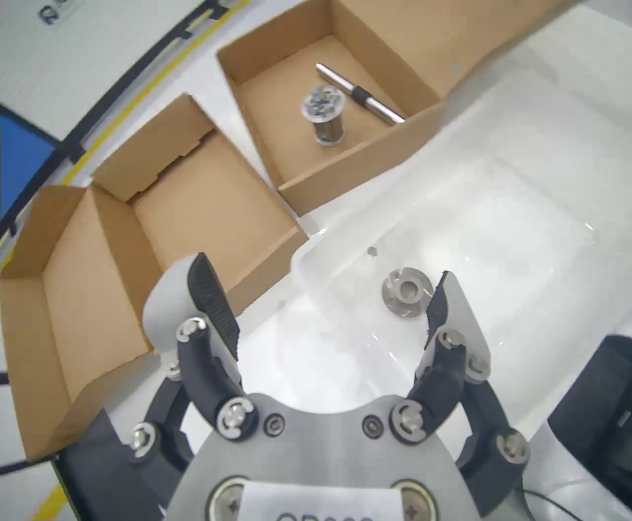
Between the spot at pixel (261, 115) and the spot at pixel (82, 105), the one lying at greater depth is the spot at pixel (82, 105).
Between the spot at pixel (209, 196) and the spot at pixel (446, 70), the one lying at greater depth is the spot at pixel (209, 196).
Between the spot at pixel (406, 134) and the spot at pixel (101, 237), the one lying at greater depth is the spot at pixel (101, 237).
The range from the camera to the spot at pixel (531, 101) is 287 mm.
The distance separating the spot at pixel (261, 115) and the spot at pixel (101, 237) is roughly 302 mm.
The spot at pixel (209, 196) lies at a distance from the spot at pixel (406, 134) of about 287 mm.
